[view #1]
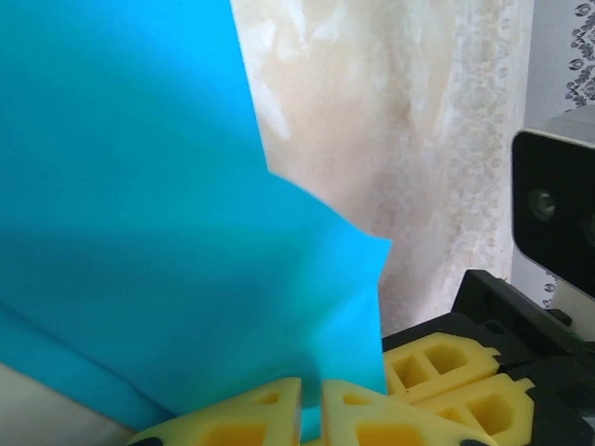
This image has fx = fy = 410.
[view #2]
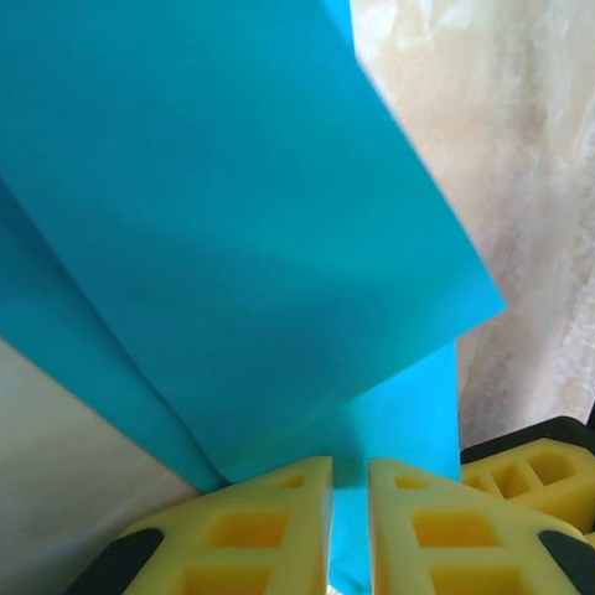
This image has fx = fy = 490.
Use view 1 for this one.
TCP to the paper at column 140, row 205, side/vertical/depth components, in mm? It needs 27 mm left, 50 mm up and 10 mm back.
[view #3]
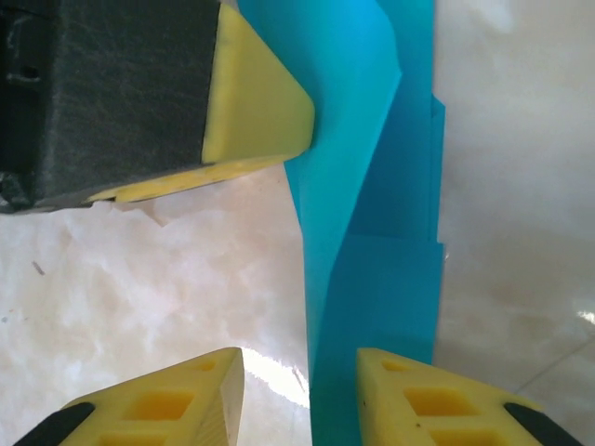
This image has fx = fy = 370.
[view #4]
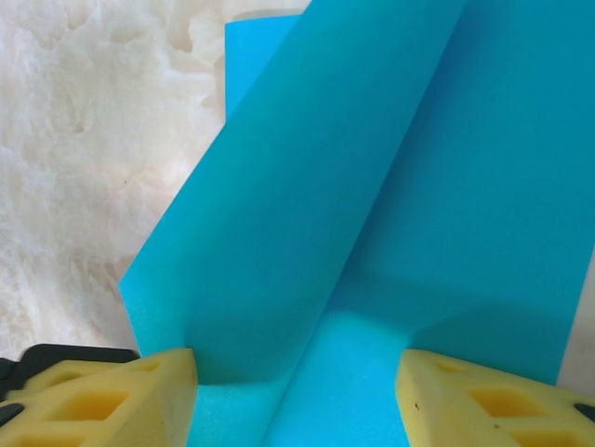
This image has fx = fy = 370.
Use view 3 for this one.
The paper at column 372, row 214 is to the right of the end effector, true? yes
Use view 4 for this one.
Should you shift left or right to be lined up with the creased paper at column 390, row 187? Hmm, right.
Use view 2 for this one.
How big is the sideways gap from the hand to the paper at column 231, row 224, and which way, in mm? It's 17 mm left.
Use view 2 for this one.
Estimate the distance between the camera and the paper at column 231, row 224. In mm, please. 67 mm.
